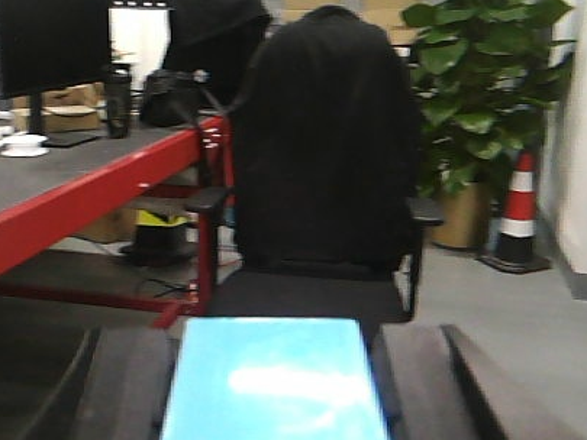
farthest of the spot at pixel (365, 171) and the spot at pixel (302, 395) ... the spot at pixel (365, 171)
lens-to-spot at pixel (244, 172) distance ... 2.0 meters
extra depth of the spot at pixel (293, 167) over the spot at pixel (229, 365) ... 1.9 meters
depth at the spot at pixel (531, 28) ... 3.0 meters
